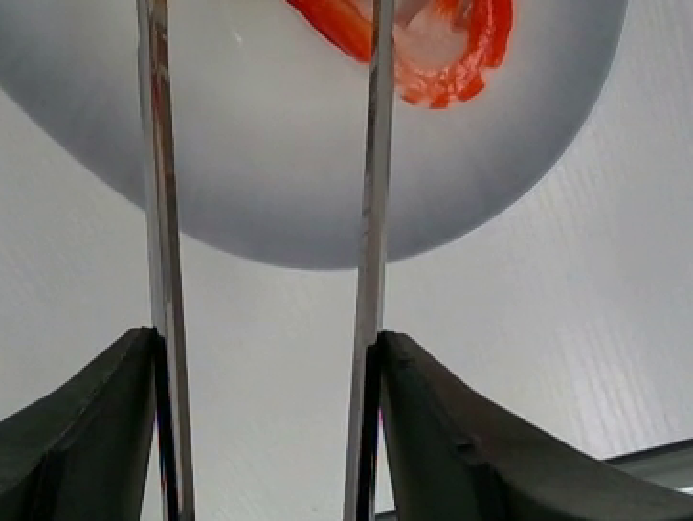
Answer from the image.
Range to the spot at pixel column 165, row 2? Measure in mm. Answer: 228
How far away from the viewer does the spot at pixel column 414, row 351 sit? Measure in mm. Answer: 131
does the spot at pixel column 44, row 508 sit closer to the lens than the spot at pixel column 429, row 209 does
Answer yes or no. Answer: yes
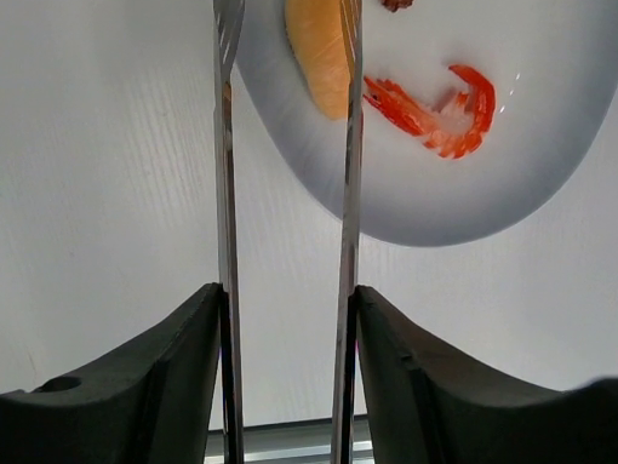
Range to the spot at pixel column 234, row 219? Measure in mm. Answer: 285
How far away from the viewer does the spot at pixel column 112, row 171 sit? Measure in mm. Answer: 270
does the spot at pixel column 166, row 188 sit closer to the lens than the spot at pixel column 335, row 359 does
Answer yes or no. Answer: yes
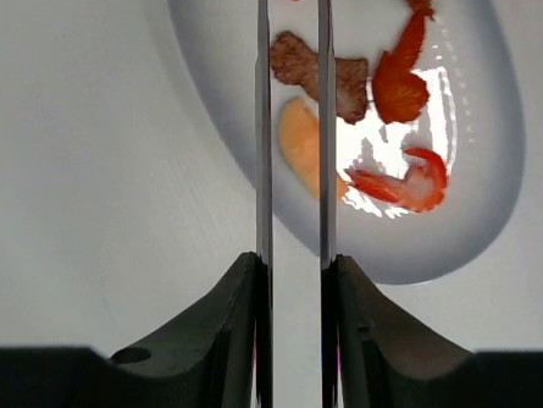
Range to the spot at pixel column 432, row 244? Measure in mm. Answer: 344
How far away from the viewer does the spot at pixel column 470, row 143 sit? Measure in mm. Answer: 332
